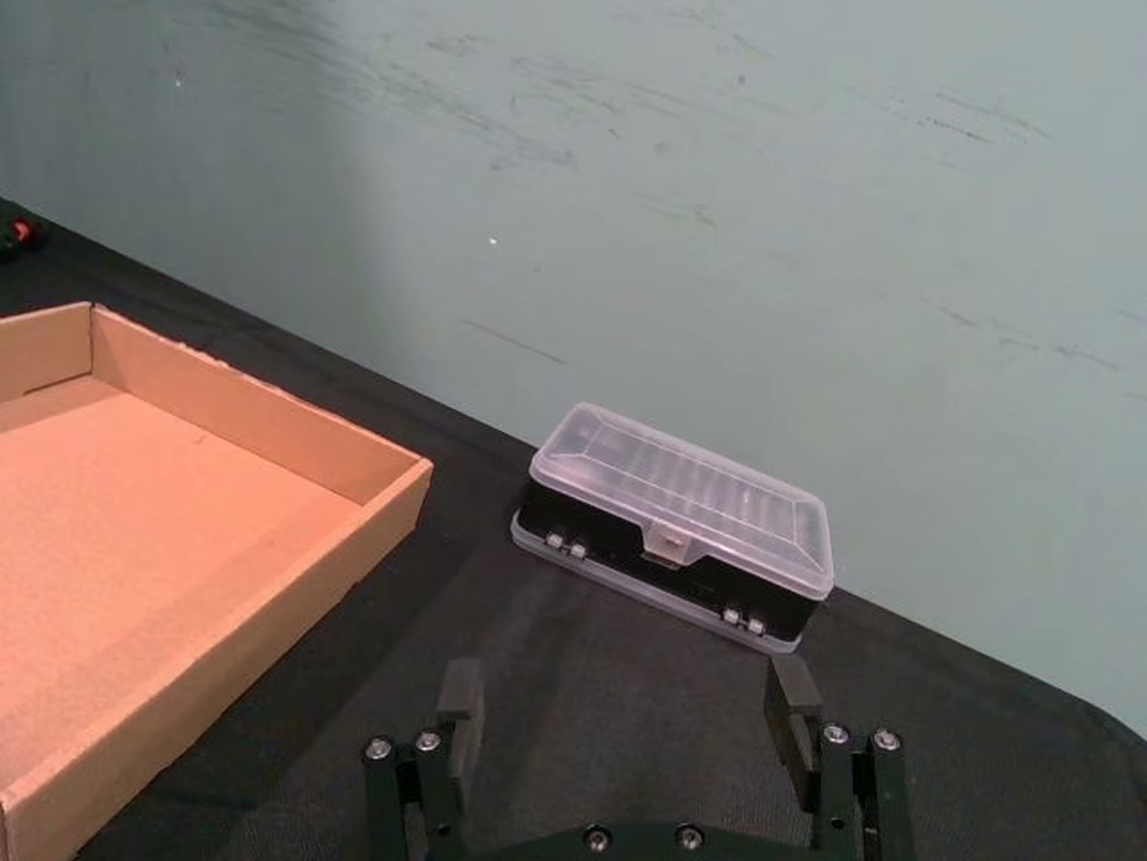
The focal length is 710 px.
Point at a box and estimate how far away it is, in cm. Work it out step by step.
Pixel: (714, 542)
Edge pixels: (530, 465), (828, 590)
Size in pixels = sqrt((828 - 530)^2 + (590 - 465)^2) = 323 px
Actual size: about 15.2 cm
Distance = focal length * actual size / size in pixels = 710 * 15.2 / 323 = 33.4 cm
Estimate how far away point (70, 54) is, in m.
0.806
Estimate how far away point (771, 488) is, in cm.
39.8
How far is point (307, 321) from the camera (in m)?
0.823
